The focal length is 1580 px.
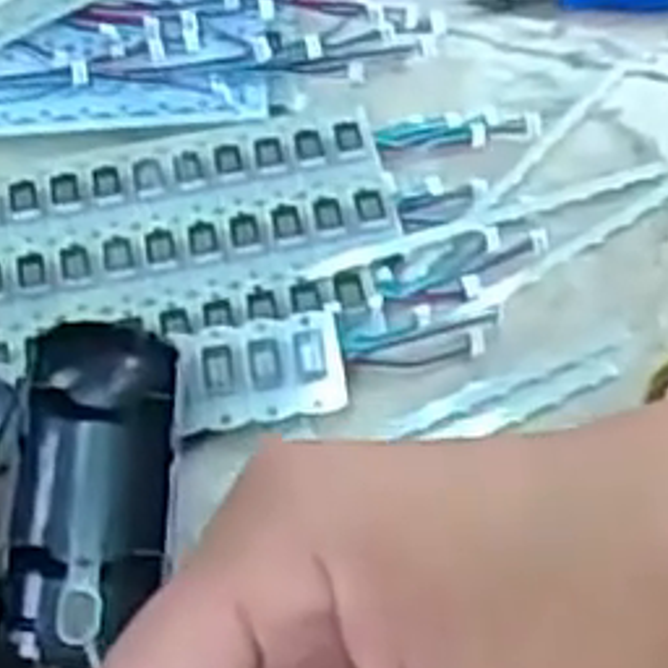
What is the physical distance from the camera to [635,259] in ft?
1.587

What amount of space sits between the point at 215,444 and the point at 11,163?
12.7 cm

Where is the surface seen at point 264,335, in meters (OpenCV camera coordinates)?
(-0.019, 0.000, 0.443)

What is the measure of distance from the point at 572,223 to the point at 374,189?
6.3cm

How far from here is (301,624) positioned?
0.249 m

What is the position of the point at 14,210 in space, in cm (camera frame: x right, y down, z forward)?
(-9.8, -3.8, 48.7)

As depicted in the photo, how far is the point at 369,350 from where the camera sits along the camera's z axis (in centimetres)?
44.9

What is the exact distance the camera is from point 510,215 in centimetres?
48.8

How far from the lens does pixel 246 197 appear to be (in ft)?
1.596

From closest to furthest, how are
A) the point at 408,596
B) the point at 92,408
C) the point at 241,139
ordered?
1. the point at 408,596
2. the point at 92,408
3. the point at 241,139

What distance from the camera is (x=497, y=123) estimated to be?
514 mm

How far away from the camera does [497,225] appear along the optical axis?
0.484 m

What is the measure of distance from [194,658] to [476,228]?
0.848ft

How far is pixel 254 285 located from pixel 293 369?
0.038m

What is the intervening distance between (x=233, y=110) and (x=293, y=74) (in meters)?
0.023

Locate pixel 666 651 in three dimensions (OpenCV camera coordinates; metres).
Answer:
(0.052, 0.049, 0.250)

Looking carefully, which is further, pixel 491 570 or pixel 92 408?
pixel 92 408

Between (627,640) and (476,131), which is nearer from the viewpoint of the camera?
(627,640)

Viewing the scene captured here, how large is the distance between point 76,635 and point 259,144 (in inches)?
6.82

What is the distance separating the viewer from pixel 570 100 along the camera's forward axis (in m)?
0.526

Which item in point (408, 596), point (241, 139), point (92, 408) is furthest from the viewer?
point (241, 139)

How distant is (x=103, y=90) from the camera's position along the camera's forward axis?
514 mm
